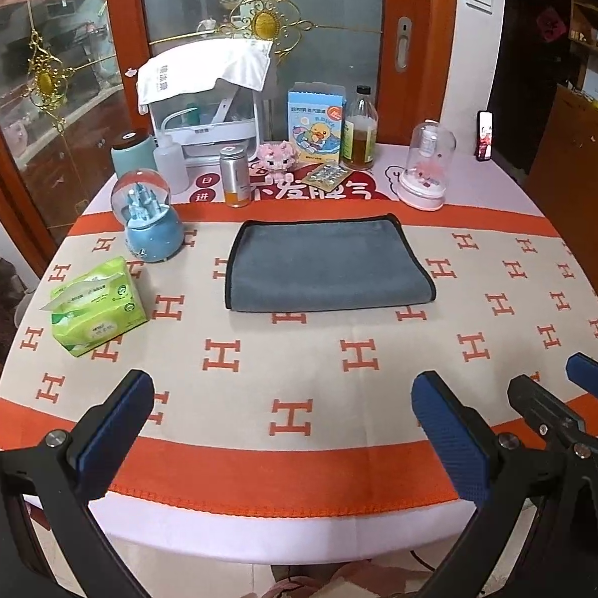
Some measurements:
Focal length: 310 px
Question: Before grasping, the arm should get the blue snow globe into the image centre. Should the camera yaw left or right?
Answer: left

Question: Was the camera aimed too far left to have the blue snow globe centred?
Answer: no

